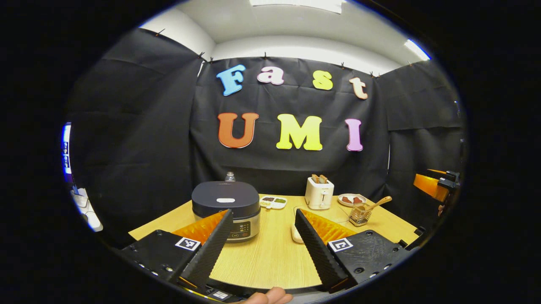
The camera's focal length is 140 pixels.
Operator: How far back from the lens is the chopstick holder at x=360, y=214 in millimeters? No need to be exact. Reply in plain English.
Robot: Around 400 mm.
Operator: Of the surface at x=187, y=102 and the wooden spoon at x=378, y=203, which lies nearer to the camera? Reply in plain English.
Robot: Going with the wooden spoon at x=378, y=203.
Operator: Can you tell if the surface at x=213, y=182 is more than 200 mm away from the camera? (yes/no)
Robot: Yes
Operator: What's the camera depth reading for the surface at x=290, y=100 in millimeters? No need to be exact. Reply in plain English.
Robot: 935 mm, roughly.
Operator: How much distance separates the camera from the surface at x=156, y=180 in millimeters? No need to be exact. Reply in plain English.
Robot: About 651 mm from the camera.
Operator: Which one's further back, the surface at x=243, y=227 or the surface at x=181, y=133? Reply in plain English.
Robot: The surface at x=181, y=133, by depth.
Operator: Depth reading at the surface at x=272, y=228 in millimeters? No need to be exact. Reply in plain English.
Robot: The camera is 461 mm from the surface at x=272, y=228.
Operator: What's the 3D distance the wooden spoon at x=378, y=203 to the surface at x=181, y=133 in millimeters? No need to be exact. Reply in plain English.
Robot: Roughly 1264 mm.
